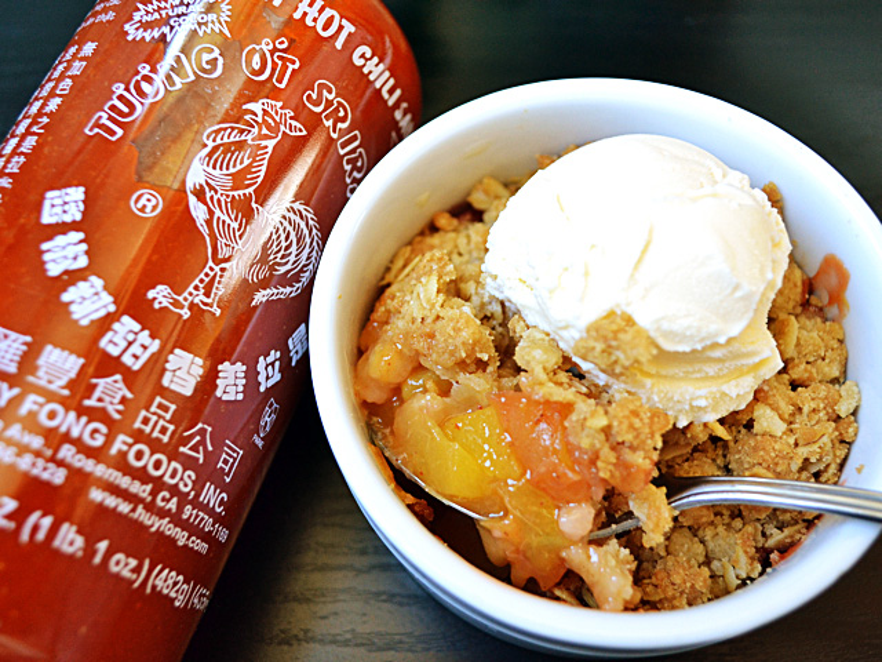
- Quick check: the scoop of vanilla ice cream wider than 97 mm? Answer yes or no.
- no
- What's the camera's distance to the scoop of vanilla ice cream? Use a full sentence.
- The scoop of vanilla ice cream has a depth from the camera of 160 mm.
